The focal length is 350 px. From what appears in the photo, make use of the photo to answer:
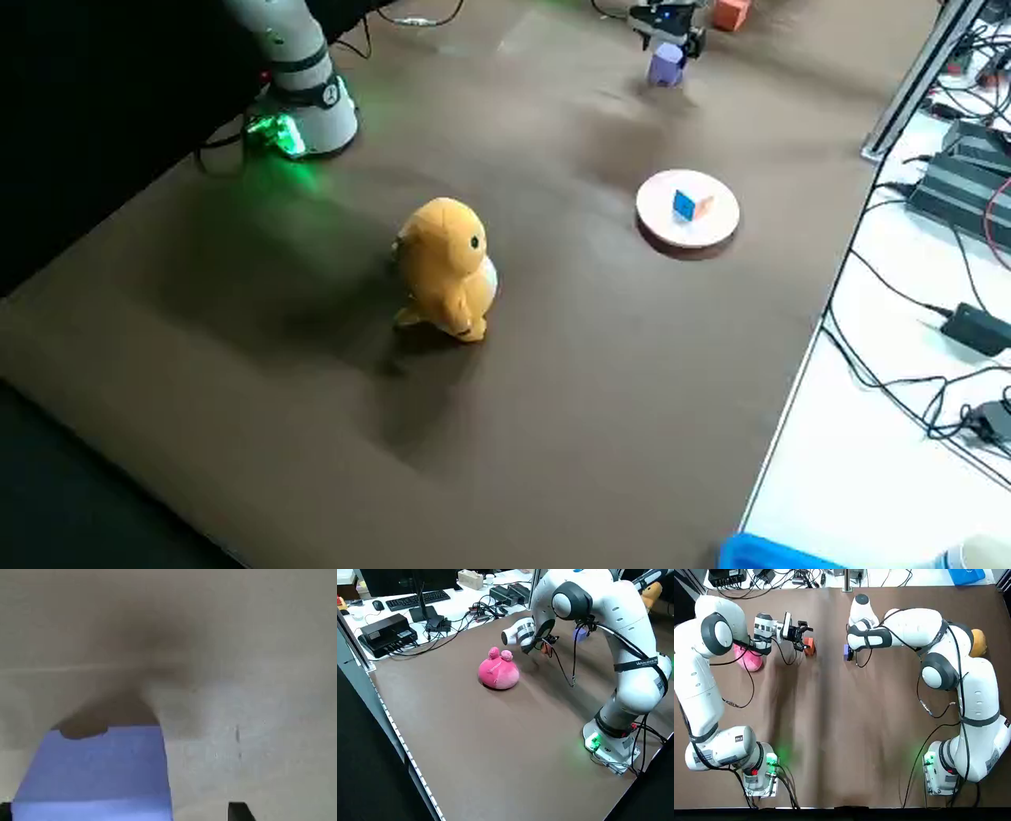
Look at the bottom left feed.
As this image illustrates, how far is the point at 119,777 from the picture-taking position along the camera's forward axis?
135 mm

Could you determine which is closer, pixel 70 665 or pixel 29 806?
pixel 29 806

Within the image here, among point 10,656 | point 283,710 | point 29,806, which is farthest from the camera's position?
point 283,710

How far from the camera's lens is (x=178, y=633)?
0.169m

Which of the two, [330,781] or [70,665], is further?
[330,781]

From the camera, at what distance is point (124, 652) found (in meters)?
0.169

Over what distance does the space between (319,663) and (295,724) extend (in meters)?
0.034

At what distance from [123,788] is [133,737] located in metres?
0.043

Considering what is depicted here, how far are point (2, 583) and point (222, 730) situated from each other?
129mm

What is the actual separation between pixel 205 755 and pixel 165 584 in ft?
0.302

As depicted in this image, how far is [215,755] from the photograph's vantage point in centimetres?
19.3

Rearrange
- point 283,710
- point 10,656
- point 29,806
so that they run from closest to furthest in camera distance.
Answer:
point 29,806 < point 10,656 < point 283,710

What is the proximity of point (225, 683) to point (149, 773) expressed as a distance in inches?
2.64

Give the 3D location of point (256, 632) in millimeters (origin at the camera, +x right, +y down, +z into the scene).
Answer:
(43, -31, 174)

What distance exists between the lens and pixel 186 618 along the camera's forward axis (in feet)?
0.550

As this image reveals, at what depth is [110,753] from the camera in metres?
0.152

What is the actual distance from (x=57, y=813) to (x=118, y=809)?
2.1 centimetres

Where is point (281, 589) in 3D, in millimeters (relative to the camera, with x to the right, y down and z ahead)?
(53, -50, 168)

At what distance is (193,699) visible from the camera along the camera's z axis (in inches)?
7.14

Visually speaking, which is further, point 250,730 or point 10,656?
point 250,730

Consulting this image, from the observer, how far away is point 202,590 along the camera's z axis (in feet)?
0.539

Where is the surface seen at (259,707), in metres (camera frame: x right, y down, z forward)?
(0.047, 0.007, 0.187)

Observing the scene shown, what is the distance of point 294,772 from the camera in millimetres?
203
